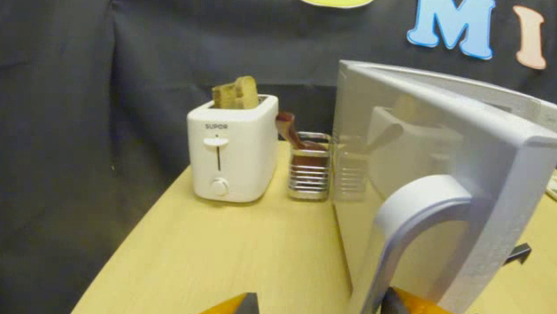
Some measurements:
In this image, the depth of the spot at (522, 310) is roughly 209mm.
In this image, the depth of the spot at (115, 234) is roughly 747mm.
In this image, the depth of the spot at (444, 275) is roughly 104mm.
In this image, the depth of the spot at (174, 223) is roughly 429mm.
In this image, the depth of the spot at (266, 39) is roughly 766mm.
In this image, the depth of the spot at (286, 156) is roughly 705mm.
